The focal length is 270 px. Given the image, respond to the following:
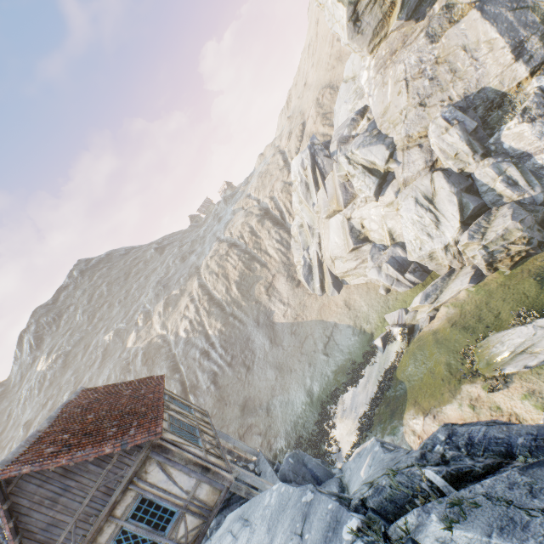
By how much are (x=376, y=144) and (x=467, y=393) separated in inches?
732

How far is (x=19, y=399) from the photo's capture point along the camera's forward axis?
232 ft

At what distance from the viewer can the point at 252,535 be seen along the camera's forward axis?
6691 mm

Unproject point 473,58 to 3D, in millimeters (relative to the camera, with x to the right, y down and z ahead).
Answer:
(12114, -12882, 16391)

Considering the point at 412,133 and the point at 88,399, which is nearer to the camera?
the point at 88,399

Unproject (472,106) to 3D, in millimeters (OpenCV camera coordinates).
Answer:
(12499, -10323, 16984)

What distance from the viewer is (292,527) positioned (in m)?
5.70

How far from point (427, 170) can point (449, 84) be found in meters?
5.26

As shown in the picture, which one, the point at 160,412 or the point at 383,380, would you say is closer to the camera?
the point at 160,412

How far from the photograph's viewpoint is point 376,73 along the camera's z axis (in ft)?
74.2

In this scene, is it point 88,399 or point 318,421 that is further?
point 318,421

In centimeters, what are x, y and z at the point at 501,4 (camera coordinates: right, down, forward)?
(1259, -1469, 1495)

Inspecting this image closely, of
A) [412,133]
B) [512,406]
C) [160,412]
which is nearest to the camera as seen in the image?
[160,412]

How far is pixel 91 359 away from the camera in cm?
6184

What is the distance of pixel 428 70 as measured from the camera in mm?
18547

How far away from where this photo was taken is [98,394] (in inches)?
491

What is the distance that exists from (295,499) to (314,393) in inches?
728

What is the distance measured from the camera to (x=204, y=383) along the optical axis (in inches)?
1324

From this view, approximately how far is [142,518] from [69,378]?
69.7 meters

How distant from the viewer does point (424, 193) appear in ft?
64.0

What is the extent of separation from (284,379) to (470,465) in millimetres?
24004

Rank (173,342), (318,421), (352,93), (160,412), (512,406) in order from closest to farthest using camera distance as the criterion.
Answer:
1. (160,412)
2. (512,406)
3. (318,421)
4. (352,93)
5. (173,342)

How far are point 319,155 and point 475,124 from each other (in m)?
14.9
